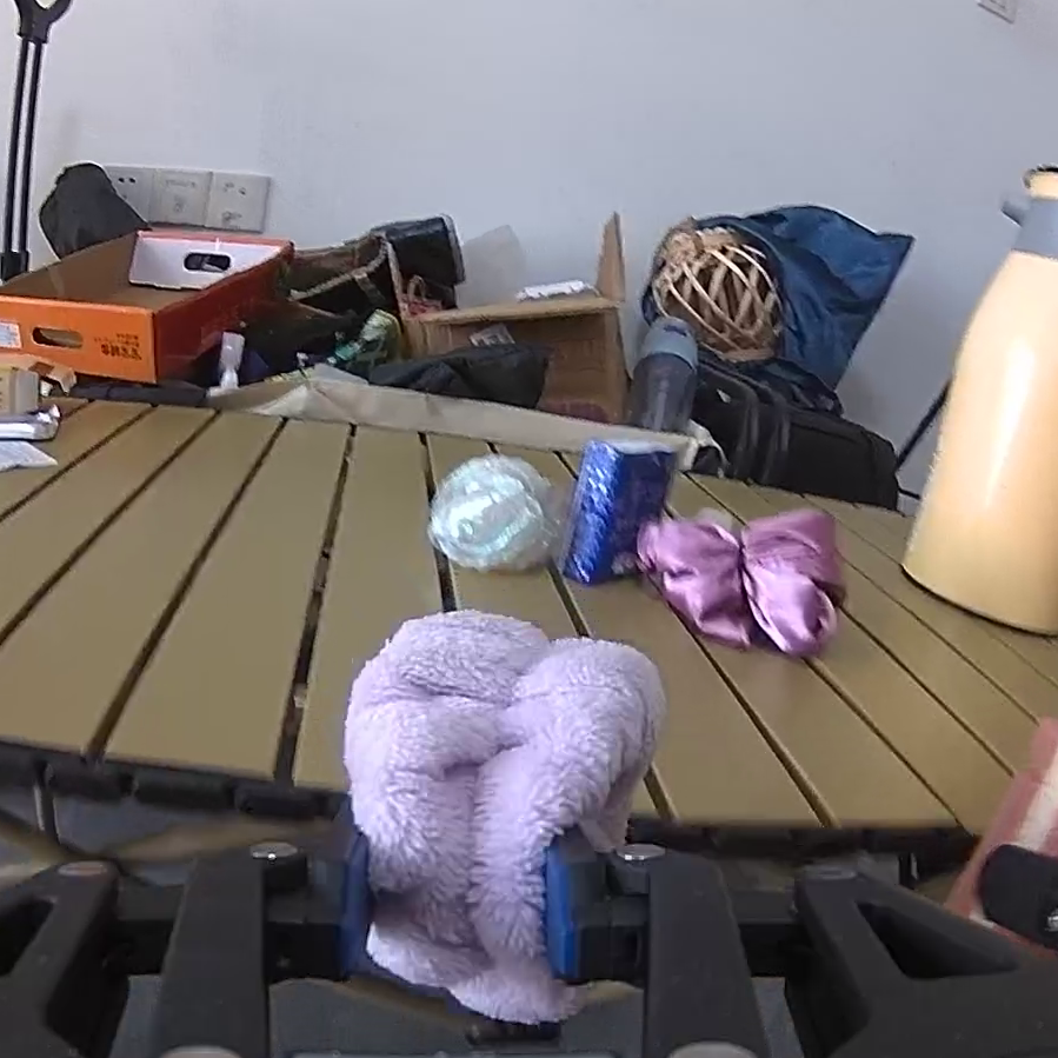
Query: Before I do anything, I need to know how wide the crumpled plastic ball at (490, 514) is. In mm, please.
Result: 68 mm.
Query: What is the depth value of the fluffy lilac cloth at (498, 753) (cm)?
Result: 13.0 cm.
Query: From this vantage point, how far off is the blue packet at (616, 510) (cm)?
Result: 44.2 cm.
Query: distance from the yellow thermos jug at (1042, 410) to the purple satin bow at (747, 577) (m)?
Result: 0.263 m.
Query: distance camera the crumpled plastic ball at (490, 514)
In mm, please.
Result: 435 mm.
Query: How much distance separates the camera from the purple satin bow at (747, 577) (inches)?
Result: 16.4 in.
